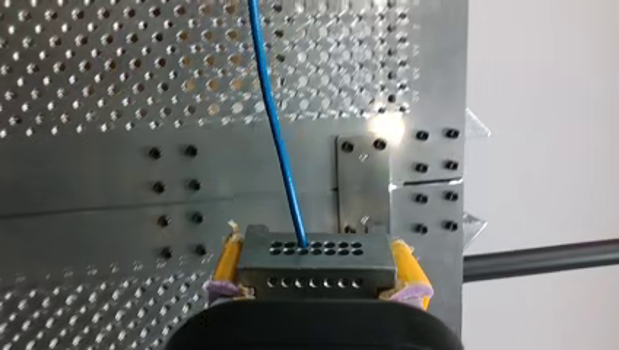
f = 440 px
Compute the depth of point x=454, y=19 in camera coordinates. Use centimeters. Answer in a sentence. The depth at point x=454, y=19 is 39.6 centimeters.
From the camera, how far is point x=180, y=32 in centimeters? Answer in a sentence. The depth at point x=180, y=32 is 36.8 centimeters.
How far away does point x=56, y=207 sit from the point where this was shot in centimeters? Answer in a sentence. The z-distance from the camera to point x=56, y=207 is 38.0 centimeters.
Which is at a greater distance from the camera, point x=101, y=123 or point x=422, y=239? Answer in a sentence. Of the pair point x=101, y=123 and point x=422, y=239, the one farther out is point x=422, y=239.
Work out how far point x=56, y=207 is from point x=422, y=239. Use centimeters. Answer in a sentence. A string stretched from point x=56, y=207 to point x=422, y=239 would measure 33.4 centimeters.
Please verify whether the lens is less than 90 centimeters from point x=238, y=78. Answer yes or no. yes
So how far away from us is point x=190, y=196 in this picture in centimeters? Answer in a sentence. As far as I can tell, point x=190, y=196 is 39.3 centimeters from the camera.
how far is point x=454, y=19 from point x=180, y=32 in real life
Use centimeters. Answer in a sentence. The distance of point x=180, y=32 from point x=454, y=19 is about 24.1 centimeters.
